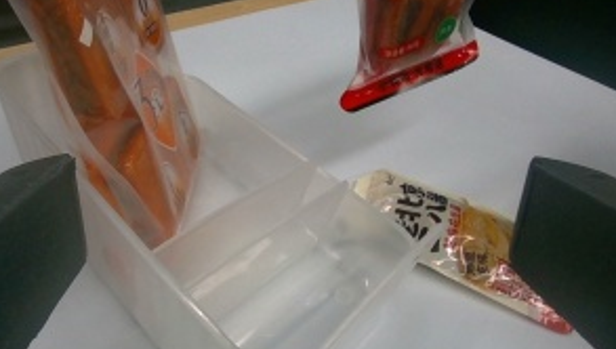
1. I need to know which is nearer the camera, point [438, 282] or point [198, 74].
point [438, 282]
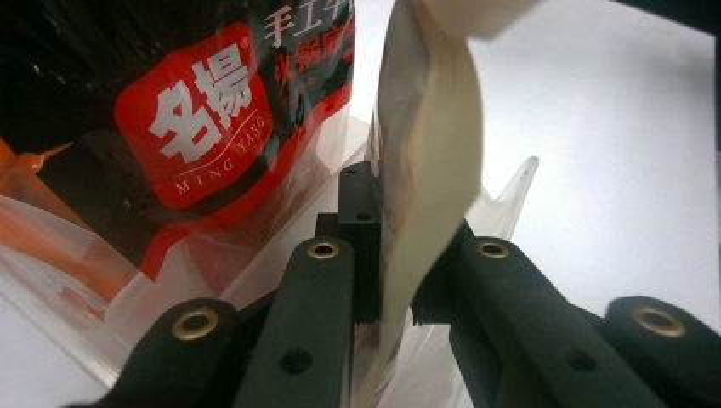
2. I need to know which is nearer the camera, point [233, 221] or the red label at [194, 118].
red label at [194, 118]
